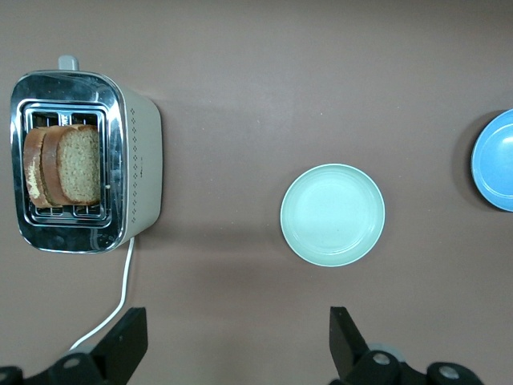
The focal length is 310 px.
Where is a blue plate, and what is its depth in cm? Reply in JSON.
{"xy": [492, 154], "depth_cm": 58.8}
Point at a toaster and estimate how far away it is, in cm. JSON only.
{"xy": [62, 96], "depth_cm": 40.3}
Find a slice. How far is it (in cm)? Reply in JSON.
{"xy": [70, 158], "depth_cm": 38.8}
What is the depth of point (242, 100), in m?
0.58
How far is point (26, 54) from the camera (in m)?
0.57
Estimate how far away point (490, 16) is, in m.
0.57
